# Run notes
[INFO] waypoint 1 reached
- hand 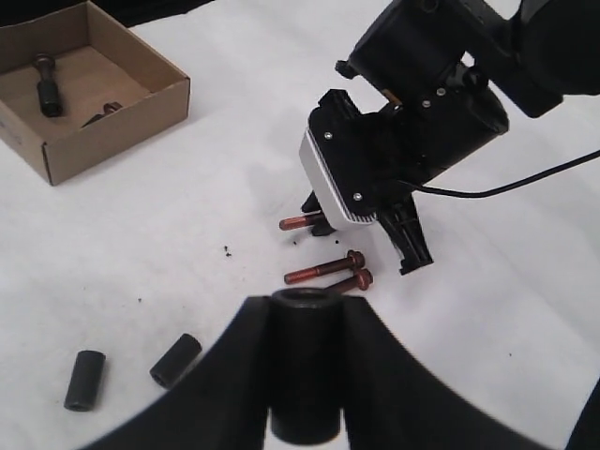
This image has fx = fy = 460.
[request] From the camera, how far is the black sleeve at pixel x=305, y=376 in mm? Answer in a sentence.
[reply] The photo places the black sleeve at pixel x=305, y=376 at a depth of 105 mm.
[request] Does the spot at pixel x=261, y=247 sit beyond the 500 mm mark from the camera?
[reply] no
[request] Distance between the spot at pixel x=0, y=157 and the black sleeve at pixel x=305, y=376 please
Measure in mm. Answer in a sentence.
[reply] The distance separating the spot at pixel x=0, y=157 and the black sleeve at pixel x=305, y=376 is roughly 388 mm.
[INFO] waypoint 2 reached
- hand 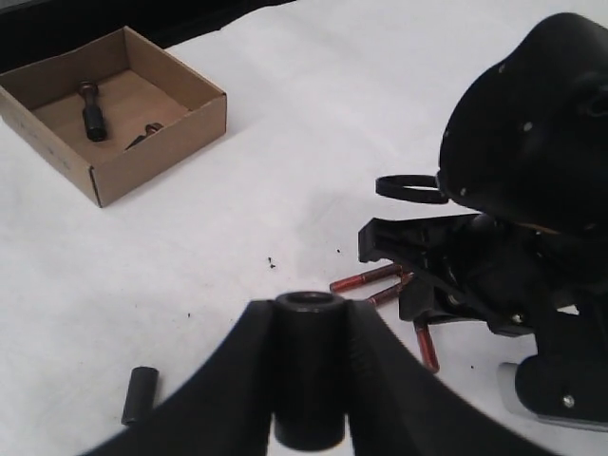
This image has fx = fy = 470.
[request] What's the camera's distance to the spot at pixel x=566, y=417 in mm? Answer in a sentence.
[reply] Looking through the camera, the spot at pixel x=566, y=417 is about 214 mm away.
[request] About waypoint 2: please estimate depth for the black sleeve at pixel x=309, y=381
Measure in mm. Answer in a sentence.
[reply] The distance between the lens and the black sleeve at pixel x=309, y=381 is 106 mm.
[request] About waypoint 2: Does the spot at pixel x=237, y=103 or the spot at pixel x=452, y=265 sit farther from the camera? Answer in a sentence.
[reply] Comparing the spot at pixel x=452, y=265 and the spot at pixel x=237, y=103, the more distant object is the spot at pixel x=237, y=103.
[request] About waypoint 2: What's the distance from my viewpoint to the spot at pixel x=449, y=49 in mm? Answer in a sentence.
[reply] The depth of the spot at pixel x=449, y=49 is 655 mm.
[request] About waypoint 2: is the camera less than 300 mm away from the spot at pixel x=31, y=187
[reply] no
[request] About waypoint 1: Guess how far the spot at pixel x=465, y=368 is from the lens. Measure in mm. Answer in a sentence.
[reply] The camera is separated from the spot at pixel x=465, y=368 by 374 mm.
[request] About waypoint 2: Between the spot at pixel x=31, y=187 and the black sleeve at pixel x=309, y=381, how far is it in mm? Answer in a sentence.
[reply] The distance from the black sleeve at pixel x=309, y=381 to the spot at pixel x=31, y=187 is 385 mm.
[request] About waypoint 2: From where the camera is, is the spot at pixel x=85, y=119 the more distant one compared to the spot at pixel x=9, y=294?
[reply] yes
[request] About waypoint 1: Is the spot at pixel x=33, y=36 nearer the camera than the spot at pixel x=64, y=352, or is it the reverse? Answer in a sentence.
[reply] The spot at pixel x=33, y=36 and the spot at pixel x=64, y=352 differ in depth, and the closer of them is the spot at pixel x=64, y=352.
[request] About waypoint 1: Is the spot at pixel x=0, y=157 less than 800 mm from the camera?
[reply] yes
